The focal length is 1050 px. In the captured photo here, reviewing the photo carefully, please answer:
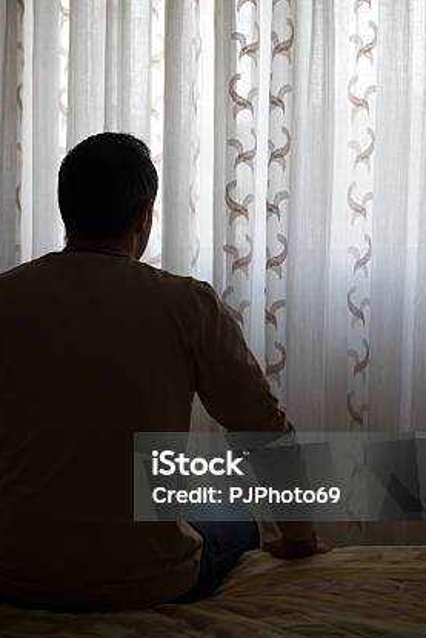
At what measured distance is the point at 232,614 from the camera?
142 cm

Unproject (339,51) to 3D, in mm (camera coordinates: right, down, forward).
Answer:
(368, -780, 3066)

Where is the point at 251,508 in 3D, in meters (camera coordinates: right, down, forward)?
(0.07, 0.34, 1.88)

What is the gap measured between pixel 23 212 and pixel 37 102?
358mm

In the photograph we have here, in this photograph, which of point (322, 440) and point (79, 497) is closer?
point (79, 497)

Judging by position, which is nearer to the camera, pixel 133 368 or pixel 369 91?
pixel 133 368

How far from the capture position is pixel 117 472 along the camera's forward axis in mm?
1471

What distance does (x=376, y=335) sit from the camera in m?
3.06

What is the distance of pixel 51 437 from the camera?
4.86 feet

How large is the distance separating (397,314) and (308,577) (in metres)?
1.56

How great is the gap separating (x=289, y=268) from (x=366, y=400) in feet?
1.47

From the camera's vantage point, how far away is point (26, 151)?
3.41m

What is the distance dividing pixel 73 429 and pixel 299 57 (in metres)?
1.90

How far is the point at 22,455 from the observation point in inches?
59.0

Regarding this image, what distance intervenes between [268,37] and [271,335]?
0.89 m

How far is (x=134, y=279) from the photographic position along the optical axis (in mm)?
1525

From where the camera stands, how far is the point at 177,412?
5.00 ft

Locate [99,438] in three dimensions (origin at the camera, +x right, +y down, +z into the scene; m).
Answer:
(-0.16, 0.17, 1.47)

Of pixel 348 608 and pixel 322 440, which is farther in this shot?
pixel 322 440

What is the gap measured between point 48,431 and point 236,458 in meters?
0.32

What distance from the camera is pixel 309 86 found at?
3.06 m
